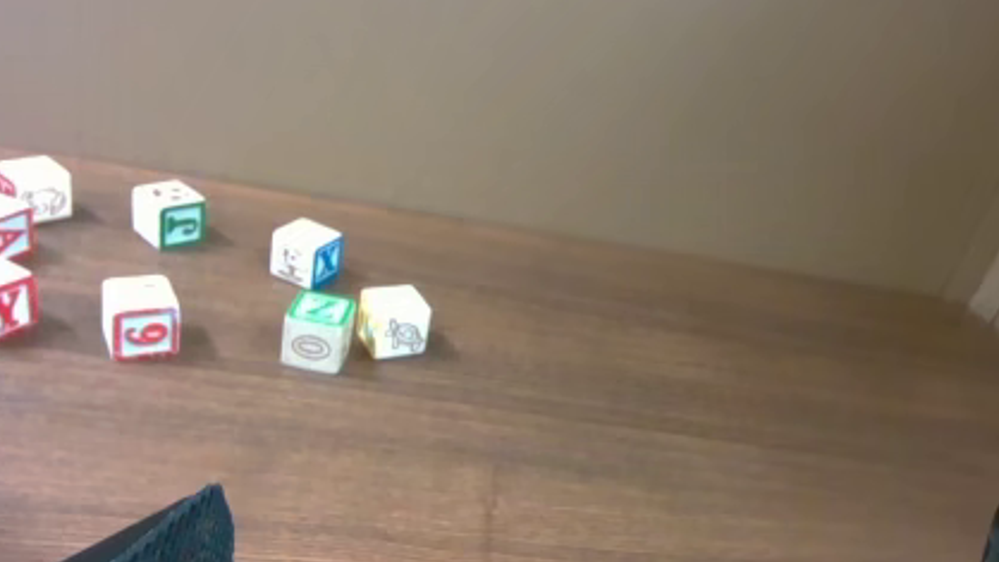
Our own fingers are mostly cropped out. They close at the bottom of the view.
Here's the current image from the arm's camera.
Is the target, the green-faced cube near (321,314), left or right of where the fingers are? Left.
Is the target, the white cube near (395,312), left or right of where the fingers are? Left.
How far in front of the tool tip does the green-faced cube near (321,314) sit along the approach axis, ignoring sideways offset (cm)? Roughly 28.1 centimetres.
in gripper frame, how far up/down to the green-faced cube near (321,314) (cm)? Down by 12.5 centimetres.
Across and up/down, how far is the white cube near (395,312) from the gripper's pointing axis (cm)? Left by 12.0 centimetres; down by 13.6 centimetres.
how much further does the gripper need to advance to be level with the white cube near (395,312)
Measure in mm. Roughly 303 millimetres.
